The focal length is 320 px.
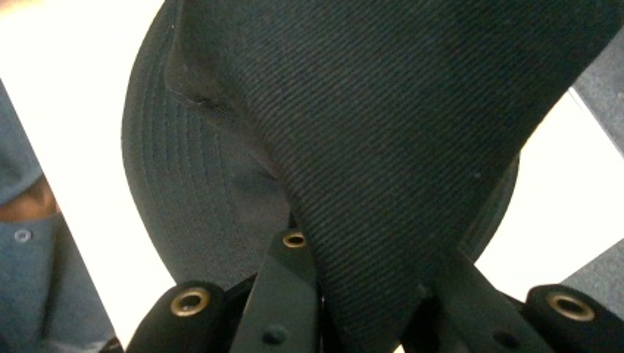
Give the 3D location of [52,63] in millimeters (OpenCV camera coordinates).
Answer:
(-303, -133, 371)

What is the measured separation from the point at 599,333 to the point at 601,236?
43.6 centimetres

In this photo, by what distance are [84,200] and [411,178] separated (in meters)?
0.39

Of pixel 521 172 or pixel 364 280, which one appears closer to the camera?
pixel 364 280

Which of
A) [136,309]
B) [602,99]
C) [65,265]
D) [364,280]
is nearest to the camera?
[364,280]

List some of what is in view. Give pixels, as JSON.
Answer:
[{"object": "dark cloth", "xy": [383, 133]}]

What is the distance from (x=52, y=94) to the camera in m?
0.36

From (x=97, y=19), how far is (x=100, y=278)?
304 millimetres

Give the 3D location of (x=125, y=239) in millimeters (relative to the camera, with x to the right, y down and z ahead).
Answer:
(-197, 66, 338)

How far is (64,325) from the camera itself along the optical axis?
382 millimetres

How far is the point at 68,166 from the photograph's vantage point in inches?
13.80

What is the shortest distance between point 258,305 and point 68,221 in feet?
1.23

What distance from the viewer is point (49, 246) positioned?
0.35 meters

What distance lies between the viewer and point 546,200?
1.238ft

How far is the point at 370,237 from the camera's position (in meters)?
0.06

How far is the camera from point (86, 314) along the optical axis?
383 millimetres

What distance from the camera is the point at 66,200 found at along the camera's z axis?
1.129 ft

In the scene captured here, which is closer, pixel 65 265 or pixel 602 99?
pixel 65 265
